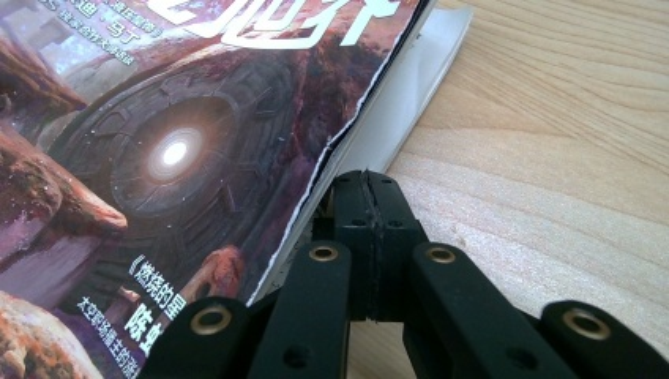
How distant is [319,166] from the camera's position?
0.087 meters

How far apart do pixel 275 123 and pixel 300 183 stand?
0.036 meters

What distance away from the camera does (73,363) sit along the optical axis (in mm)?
95

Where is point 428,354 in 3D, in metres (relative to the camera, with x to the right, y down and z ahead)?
(0.018, 0.032, 0.065)

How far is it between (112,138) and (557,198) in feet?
0.519

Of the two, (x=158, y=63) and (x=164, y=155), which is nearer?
(x=164, y=155)

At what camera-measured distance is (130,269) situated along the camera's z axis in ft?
0.342

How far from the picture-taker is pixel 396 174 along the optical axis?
0.119 m

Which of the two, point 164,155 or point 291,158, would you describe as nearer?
point 291,158

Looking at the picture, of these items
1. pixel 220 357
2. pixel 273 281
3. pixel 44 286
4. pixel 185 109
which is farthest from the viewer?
pixel 185 109

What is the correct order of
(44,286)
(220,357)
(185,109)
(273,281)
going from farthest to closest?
(185,109), (44,286), (273,281), (220,357)

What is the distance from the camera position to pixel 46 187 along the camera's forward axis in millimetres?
122

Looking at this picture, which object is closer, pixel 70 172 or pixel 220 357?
pixel 220 357

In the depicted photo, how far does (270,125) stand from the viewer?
0.114 metres

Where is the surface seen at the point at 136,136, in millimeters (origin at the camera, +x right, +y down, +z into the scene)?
(-73, -20, 127)

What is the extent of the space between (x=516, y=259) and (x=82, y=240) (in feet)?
0.451

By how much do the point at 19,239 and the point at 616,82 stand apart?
8.54 inches

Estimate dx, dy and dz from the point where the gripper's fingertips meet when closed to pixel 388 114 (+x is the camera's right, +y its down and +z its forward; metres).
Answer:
(0.012, -0.034, 0.015)

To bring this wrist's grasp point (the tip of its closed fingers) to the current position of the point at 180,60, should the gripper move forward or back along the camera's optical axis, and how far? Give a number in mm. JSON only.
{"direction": "forward", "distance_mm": 28}

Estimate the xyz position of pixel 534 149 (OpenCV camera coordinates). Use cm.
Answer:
(6.9, -1.4, 11.8)

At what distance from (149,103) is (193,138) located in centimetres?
2.9

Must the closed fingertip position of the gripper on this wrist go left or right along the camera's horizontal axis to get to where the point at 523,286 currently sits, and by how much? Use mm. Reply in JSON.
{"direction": "right", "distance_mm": 47}

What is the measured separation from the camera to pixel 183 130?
12.4cm

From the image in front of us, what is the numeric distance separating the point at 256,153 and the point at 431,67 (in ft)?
0.251

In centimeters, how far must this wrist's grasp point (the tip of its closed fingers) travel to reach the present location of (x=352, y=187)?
2.0

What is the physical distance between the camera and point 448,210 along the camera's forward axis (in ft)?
0.367

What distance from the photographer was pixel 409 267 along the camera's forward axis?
0.249 feet
